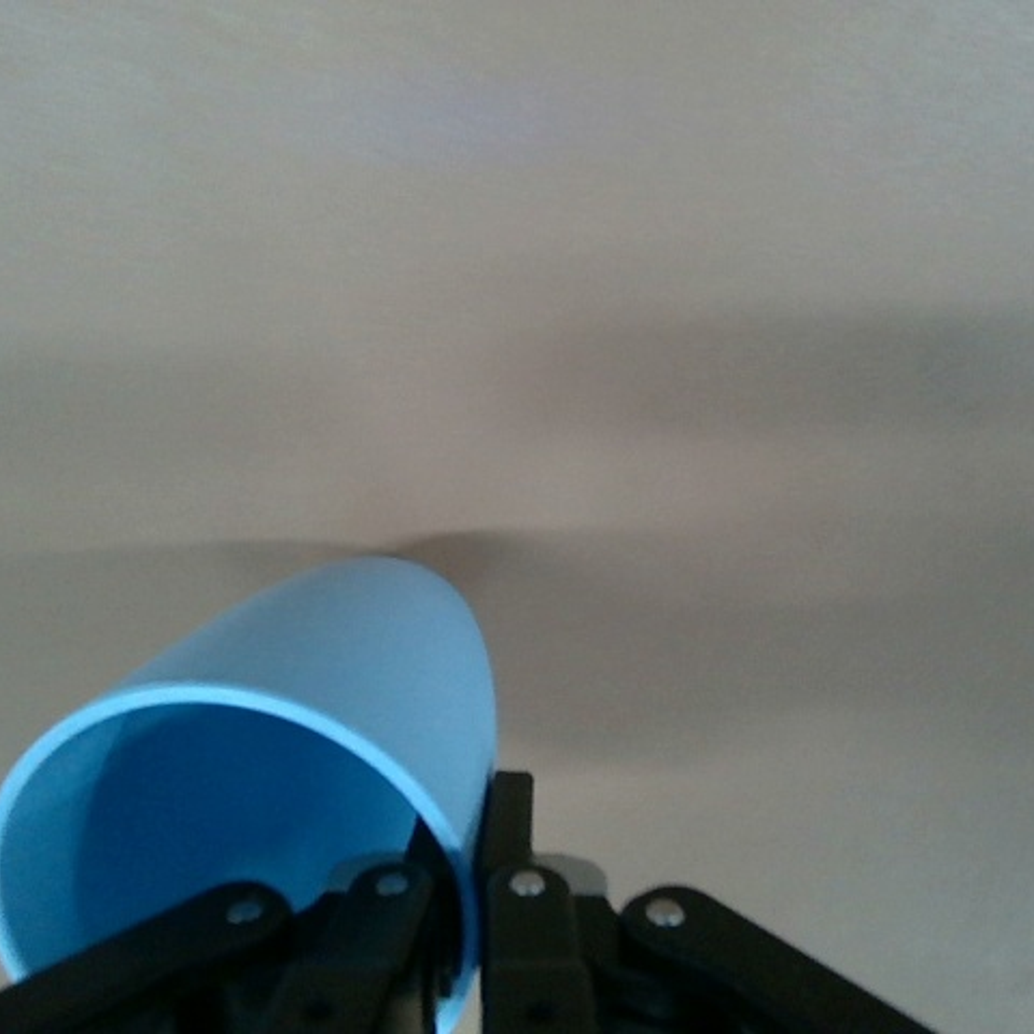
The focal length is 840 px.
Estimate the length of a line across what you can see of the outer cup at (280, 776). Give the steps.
Real span ≈ 7.1 cm
Edges: (32, 747), (481, 801)
Span in the image = √((481 − 32)² + (801 − 747)²) = 452 px
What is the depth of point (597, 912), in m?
0.118
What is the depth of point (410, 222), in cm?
20.9
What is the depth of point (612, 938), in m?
0.112
